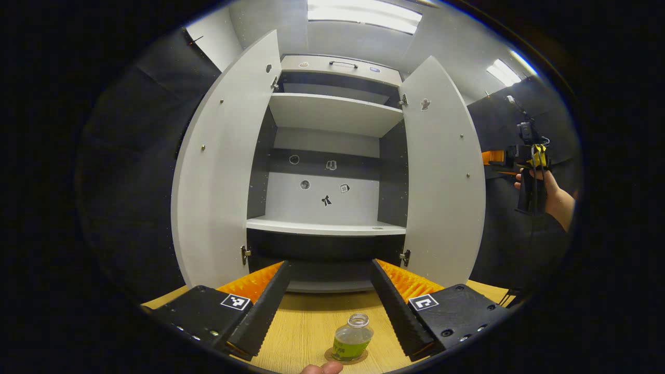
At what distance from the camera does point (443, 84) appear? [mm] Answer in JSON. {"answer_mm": 258}
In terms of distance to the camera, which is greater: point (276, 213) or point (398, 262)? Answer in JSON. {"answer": "point (276, 213)"}
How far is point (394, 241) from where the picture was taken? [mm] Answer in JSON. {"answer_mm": 499}
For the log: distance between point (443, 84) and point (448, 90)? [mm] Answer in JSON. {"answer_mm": 30}
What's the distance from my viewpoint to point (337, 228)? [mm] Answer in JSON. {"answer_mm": 435}
